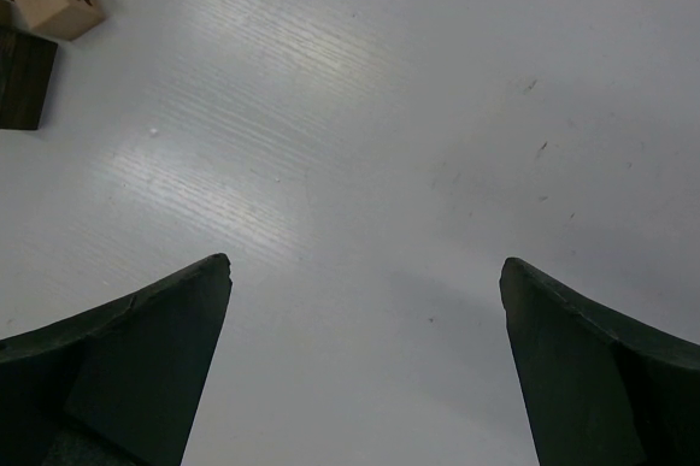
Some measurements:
Query: From the wrist camera's view, which side of the dark brown block located at x=18, y=59 faces away from the gripper: right or left?
Result: Left.
Query: If the gripper visits the plain cube located at x=56, y=3 and then comes home, is the homeward part of the trip rightward as seen from the wrist camera?
Result: Yes.
Query: If the plain cube located at x=56, y=3 were moved to the opposite side of the gripper, would it then be to the left of the gripper from the camera's view?
Result: No.
